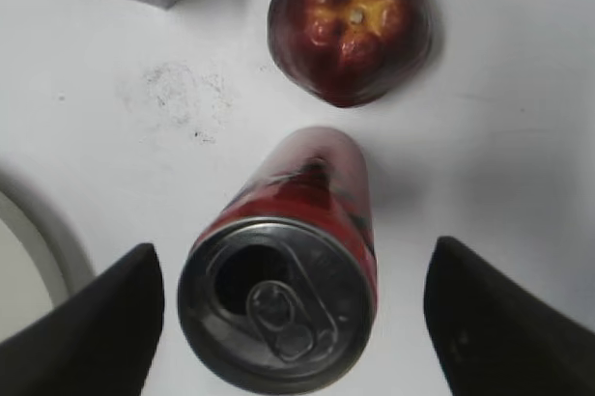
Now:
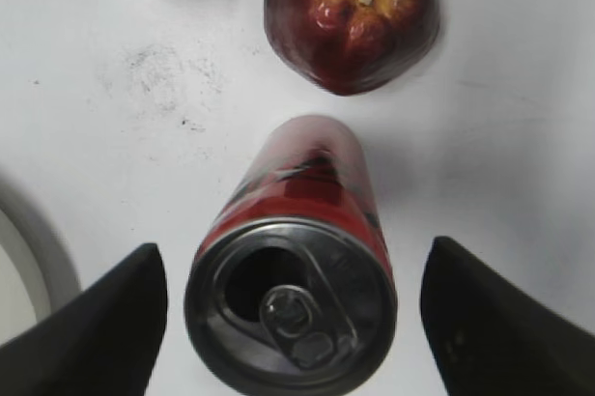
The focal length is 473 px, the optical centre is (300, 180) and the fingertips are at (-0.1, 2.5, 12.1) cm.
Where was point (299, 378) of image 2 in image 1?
[285, 370]
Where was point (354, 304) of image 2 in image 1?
[334, 300]
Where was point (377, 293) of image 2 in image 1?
[355, 290]
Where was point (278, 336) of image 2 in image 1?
[263, 329]
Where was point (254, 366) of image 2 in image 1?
[242, 357]
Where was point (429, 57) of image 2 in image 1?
[426, 71]
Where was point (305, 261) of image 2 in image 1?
[288, 258]
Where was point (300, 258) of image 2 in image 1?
[284, 256]
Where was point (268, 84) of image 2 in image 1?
[275, 98]
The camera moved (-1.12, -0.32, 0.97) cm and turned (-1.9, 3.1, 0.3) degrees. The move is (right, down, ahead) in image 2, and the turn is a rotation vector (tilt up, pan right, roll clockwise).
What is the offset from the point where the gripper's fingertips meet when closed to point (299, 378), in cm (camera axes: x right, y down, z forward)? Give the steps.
Match in image 1: (285, 370)
Lens distortion: small
Corrected for the turn = (285, 370) rotated by (1.9, -3.1, -0.3) degrees = (261, 353)
Disparity in x = 261 − 299 = -38 px
Pixels from centre = 261 − 300 = -39 px
Depth = (focal length × move right − pixels from centre × move ahead) / disparity = (473 × (-1.12) − (-39) × 0.97) / (-38) = (-529.76 − (-37.83)) / (-38) = -491.93 / (-38) = 12.9 cm
Right of the camera = (x − centre x) × depth / focal length = (299 − 300) × 12.9 / 473 = 0.0 cm
Down from the camera = (y − centre y) × depth / focal length = (378 − 180) × 12.9 / 473 = 5.4 cm
Offset = (right, down, depth) − fingertips = (0.0, 5.4, 12.9) − (-0.1, 2.5, 12.1) = (0.1, 2.9, 0.8) cm
Between the fingers? no
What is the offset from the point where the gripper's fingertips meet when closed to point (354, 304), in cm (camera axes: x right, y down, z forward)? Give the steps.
Match in image 1: (334, 300)
Lens distortion: small
Corrected for the turn = (334, 300) rotated by (1.9, -3.1, -0.3) degrees = (309, 283)
Disparity in x = 309 − 354 = -45 px
Pixels from centre = 309 − 300 = 9 px
Depth = (focal length × move right − pixels from centre × move ahead) / disparity = (473 × (-1.12) − 9 × 0.97) / (-45) = (-529.76 − 8.73) / (-45) = -538.49 / (-45) = 12.0 cm
Right of the camera = (x − centre x) × depth / focal length = (354 − 300) × 12.0 / 473 = 1.4 cm
Down from the camera = (y − centre y) × depth / focal length = (304 − 180) × 12.0 / 473 = 3.1 cm
Offset = (right, down, depth) − fingertips = (1.4, 3.1, 12.0) − (-0.1, 2.5, 12.1) = (1.5, 0.6, -0.1) cm
Between the fingers? yes
